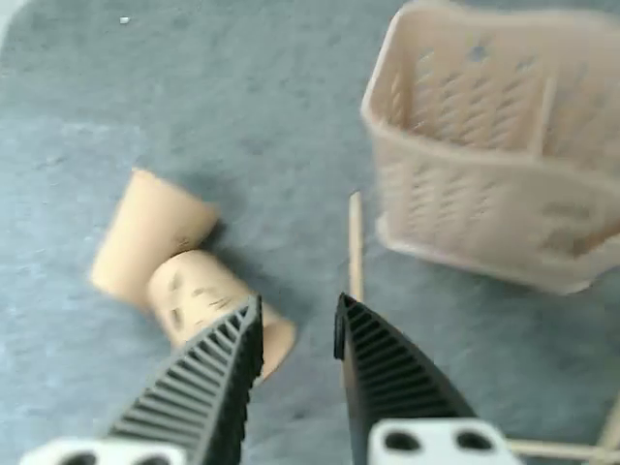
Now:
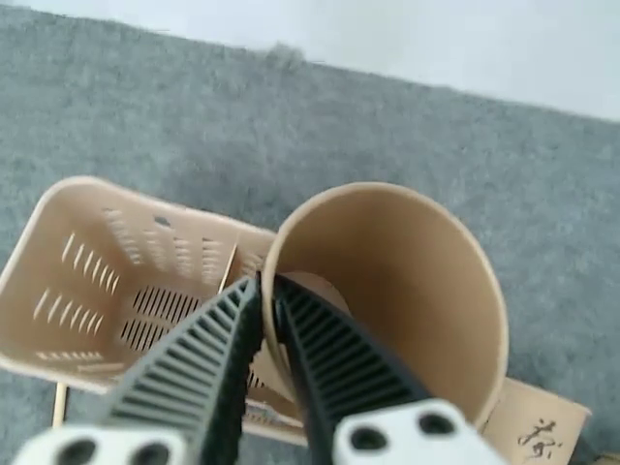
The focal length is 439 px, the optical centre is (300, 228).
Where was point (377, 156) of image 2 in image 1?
out of view
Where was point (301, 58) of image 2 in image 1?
out of view
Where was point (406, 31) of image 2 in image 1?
out of view
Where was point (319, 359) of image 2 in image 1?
on the gripper
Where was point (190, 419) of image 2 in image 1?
on the gripper
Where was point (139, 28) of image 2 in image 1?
out of view
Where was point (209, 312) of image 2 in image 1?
on the gripper
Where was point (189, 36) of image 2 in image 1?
out of view
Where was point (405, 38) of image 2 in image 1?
out of view
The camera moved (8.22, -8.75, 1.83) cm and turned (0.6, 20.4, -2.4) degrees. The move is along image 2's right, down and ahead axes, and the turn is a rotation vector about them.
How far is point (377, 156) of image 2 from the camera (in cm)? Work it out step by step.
Same point in image 1: out of view, so can't triangulate
Depth by eye: about 41.5 cm
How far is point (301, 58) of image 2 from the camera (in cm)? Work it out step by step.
Same point in image 1: out of view, so can't triangulate
Depth by eye: about 44.6 cm
